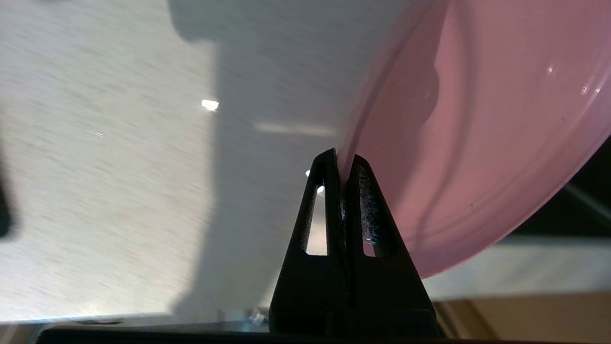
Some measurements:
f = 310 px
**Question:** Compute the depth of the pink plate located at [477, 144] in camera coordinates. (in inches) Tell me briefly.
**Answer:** Around 7 in.

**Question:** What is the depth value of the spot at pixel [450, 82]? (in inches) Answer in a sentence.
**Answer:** It's about 6 in away.

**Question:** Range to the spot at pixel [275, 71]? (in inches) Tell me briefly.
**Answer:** Maybe 8 in.

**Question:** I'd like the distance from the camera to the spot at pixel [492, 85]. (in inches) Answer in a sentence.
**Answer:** That's 7 in.

